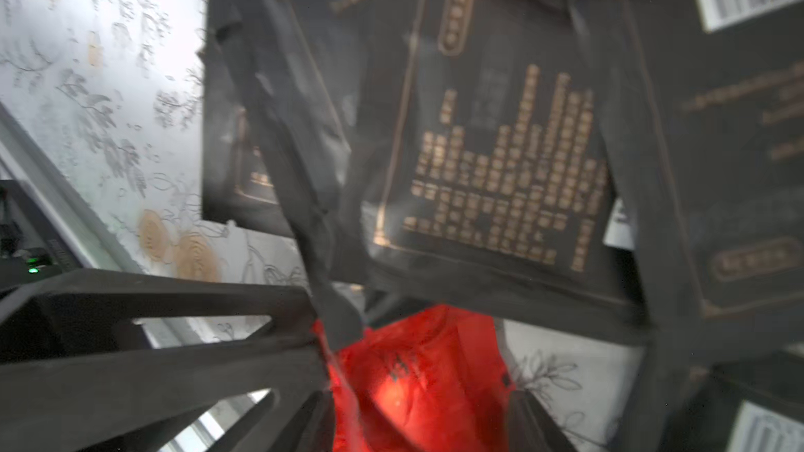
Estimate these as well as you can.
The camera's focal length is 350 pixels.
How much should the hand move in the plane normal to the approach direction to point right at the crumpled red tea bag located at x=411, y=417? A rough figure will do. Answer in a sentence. To face the crumpled red tea bag located at x=411, y=417 head-on, the hand should translate 0.00 m left and 0.01 m down.
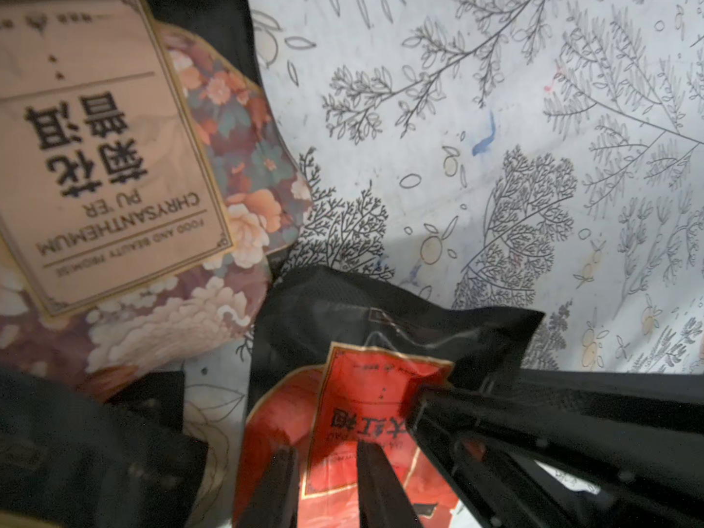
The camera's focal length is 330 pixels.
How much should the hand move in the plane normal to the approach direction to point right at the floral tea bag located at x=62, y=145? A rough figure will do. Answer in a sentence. To face the floral tea bag located at x=62, y=145 head-on, the hand should translate 0.04 m left and 0.08 m up.
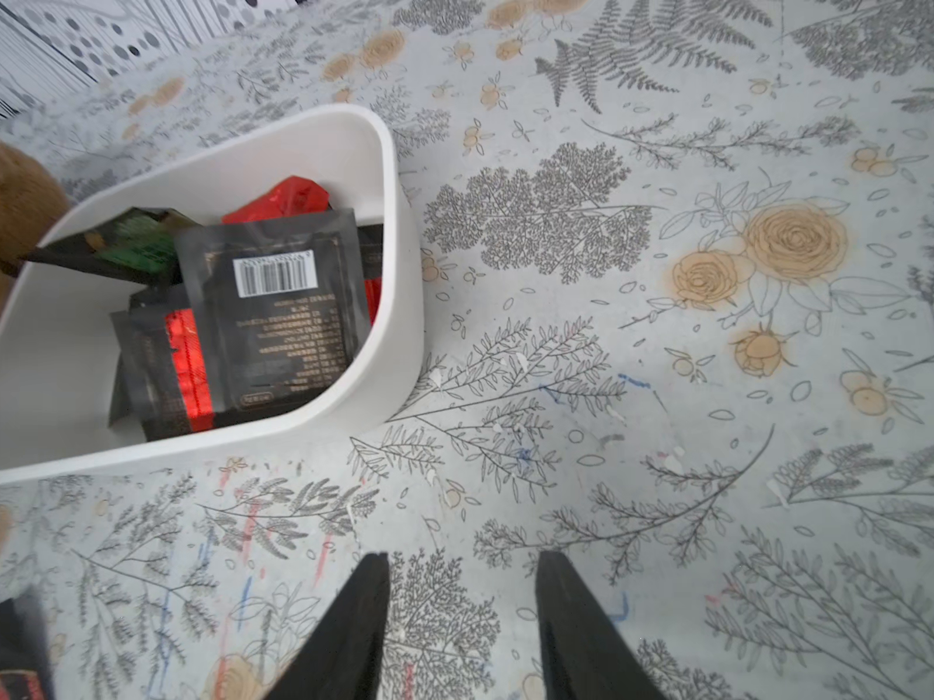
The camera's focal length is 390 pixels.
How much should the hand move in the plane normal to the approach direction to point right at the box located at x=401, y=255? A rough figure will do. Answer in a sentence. To face the box located at x=401, y=255 head-on, the hand should translate 0.03 m left and 0.05 m up.
